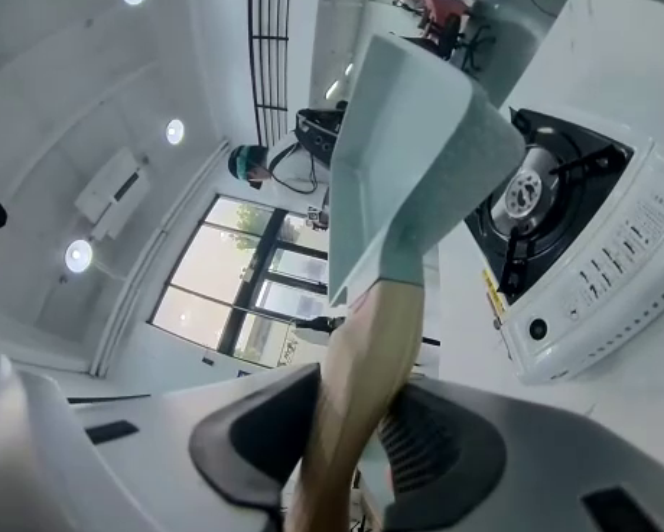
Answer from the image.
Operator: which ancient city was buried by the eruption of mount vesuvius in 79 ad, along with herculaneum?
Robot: it was pompeii.
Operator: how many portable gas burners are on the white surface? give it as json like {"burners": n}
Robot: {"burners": 1}
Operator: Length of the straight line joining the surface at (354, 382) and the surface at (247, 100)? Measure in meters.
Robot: They're about 5.55 m apart.
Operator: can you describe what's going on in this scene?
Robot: a gripper with dark fingertips is holding a pale green scoop-like tool with a wooden handle, and the view is turned on its side. a portable gas stove sits on a white surface to the right. behind it is a bright white room with ceiling lights, dark-framed windows and a person in a cap.
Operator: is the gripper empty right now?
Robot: no, it's holding something by a wooden handle.
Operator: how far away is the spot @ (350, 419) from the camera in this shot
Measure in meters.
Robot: I'd estimate 0.07 m.
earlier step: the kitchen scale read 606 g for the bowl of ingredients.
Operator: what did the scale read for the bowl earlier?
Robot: the scale read 606 g.
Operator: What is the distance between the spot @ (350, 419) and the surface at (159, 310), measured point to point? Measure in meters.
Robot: 5.29 m or so.
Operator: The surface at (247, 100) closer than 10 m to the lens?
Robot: yes
